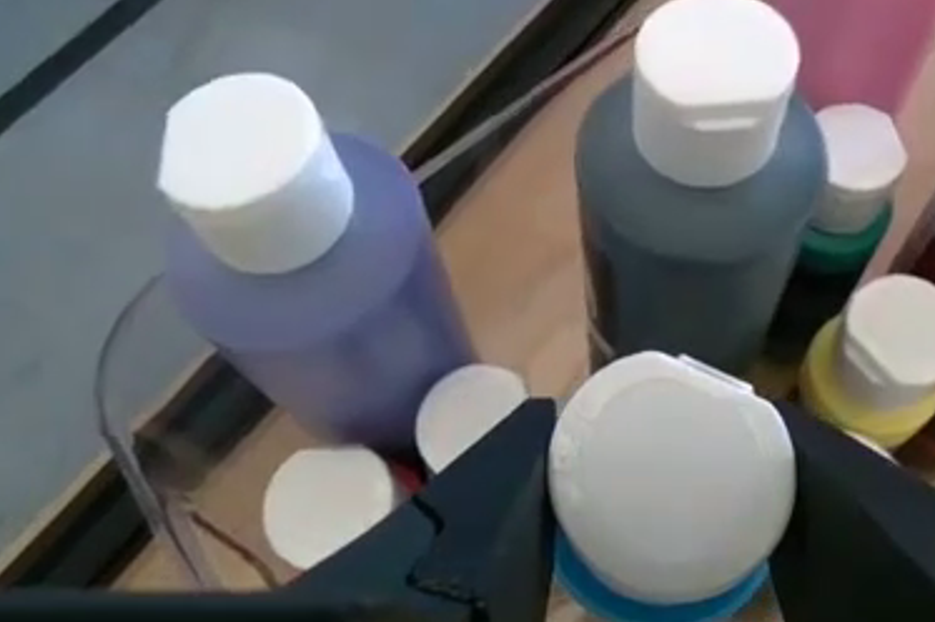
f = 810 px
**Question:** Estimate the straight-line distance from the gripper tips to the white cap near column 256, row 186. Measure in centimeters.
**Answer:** About 7.1 centimeters

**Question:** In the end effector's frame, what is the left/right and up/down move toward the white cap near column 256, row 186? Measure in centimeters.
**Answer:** Left 6.0 centimeters, then up 2.8 centimeters

